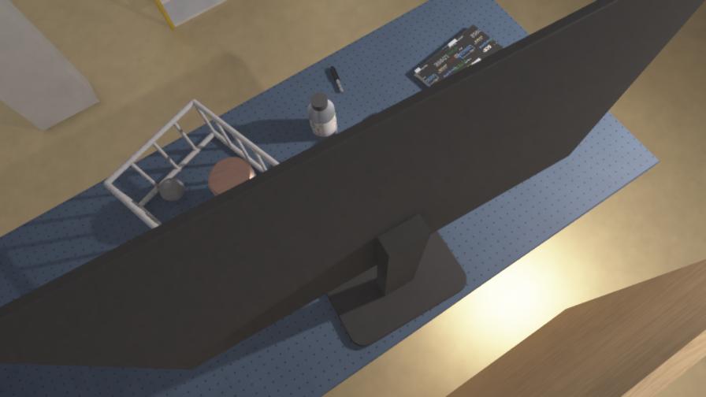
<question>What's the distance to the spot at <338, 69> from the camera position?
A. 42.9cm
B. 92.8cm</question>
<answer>B</answer>
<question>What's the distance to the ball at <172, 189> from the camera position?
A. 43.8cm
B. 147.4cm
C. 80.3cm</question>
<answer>C</answer>
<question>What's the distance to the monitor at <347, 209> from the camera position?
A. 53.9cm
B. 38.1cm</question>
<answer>B</answer>
